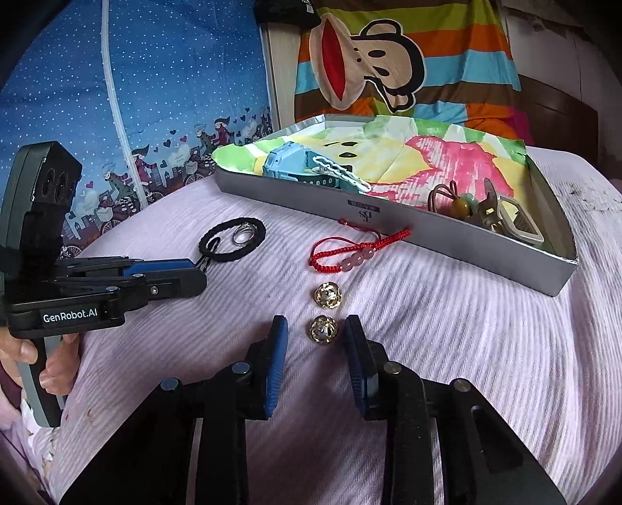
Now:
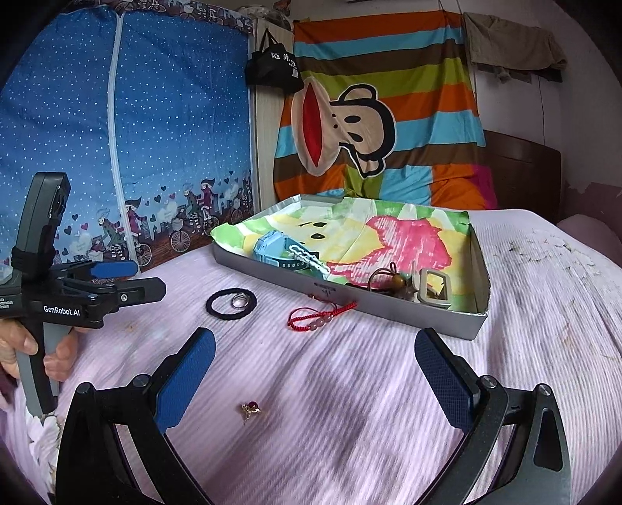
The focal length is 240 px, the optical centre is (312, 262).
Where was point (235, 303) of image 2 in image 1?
[238, 238]
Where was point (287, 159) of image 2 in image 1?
[309, 95]
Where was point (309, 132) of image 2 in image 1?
[330, 66]
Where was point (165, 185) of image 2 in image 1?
[174, 129]
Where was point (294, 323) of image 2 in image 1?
[319, 261]
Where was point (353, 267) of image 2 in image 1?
[397, 187]
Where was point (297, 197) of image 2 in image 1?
[321, 117]
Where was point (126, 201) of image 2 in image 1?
[133, 151]
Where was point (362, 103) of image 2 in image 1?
[387, 37]
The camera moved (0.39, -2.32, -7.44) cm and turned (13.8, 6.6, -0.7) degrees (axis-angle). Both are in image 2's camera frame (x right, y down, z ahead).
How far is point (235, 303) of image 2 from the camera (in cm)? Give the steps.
Match in image 1: (238, 238)
Lens distortion: small
With the camera's turn undone = (238, 238) rotated by (-13.8, -6.6, 0.7) degrees = (206, 295)
Shift in x = 206 − 235 = -29 px
Pixels from centre = 206 − 312 = -106 px
Depth = (focal length × move right − pixels from centre × move ahead) ÷ shift = (240 × 0.39 − (-106) × (-7.44)) ÷ (-29) = (93.6 − 788.64) ÷ (-29) = -695.04 ÷ (-29) = 24.0 cm
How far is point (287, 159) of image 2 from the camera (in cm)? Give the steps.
Match in image 1: (309, 95)
Lens distortion: too large to triangulate
Depth by eye ≈ 137.0 cm
